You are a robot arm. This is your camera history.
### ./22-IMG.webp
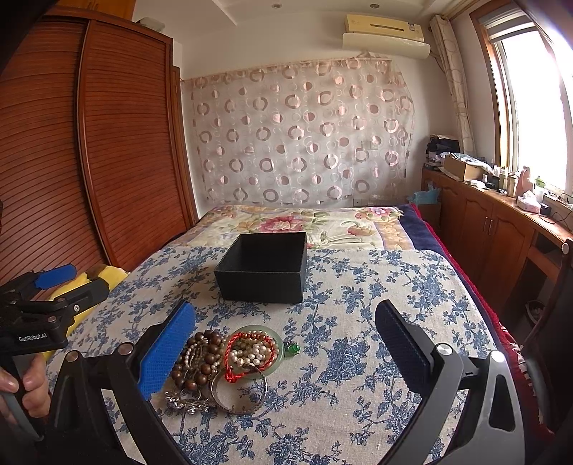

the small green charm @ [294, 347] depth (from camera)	0.23 metres.
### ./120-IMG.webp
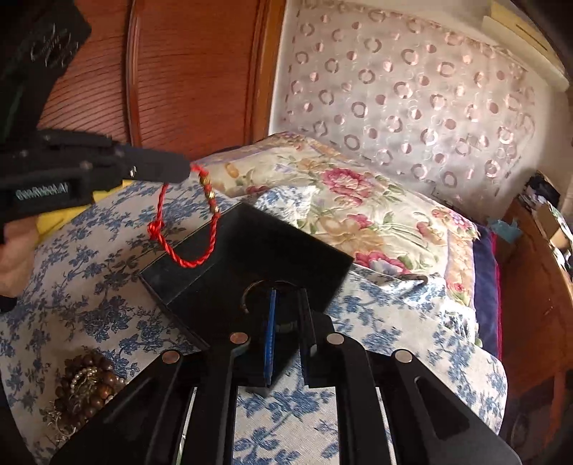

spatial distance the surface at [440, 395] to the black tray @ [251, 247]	0.21 metres.
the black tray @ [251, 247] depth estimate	0.23 metres.
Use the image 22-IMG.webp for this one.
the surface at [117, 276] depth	0.58 metres.
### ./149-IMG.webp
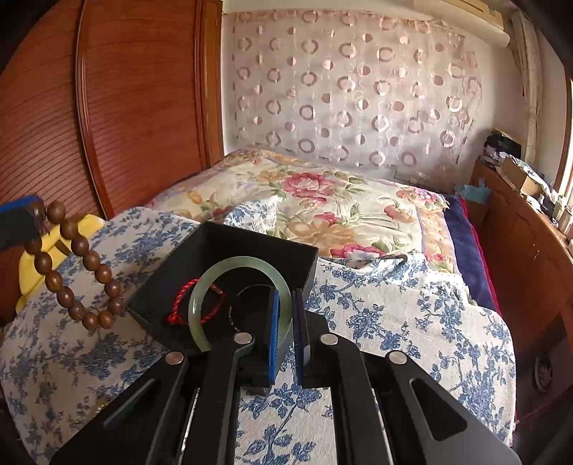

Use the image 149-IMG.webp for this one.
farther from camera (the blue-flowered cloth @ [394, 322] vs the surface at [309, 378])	The blue-flowered cloth @ [394, 322].
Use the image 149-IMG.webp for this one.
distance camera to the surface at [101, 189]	0.65 metres.
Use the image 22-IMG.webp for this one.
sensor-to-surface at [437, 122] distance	1.62 metres.
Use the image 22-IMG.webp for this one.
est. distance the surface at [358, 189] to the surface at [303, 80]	1.23 metres.
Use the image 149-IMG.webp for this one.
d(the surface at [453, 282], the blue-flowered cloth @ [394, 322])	0.58 metres.
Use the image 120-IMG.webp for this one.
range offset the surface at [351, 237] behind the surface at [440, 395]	0.67 metres.
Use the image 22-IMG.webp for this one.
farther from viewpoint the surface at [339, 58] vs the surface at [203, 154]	The surface at [203, 154].
